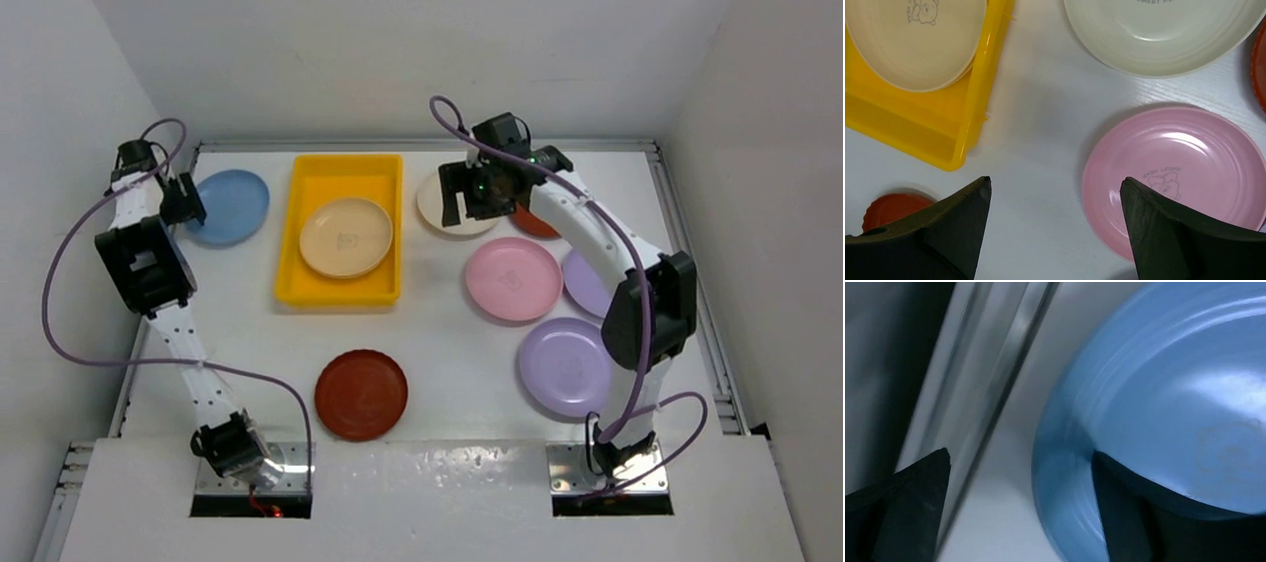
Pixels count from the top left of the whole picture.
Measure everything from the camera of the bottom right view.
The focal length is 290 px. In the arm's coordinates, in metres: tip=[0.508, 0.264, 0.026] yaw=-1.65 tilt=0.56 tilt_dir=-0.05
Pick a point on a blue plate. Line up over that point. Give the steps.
Blue plate: pixel (1164, 392)
Going straight down, the gripper lands at: (1022, 454)
Error right in the image ≈ 0.067 m
Error up in the image ≈ 0.034 m
Image right, in the arm's axes = (cos(yaw), sin(yaw)) = (cos(-1.65), sin(-1.65)) = (-0.079, -0.997)
Image up, in the arm's axes = (-sin(yaw), cos(yaw)) = (0.997, -0.079)
Move = error right × image right + error up × image up = 0.067 × (-0.079, -0.997) + 0.034 × (0.997, -0.079) = (0.029, -0.069) m
New position = tip + move = (0.508, 0.264) + (0.029, -0.069) = (0.537, 0.195) m
Distance to move = √(0.029² + (-0.069)²) = 0.075 m
Lined up to begin with (within 0.02 m)? 0.075 ≥ 0.02, so no
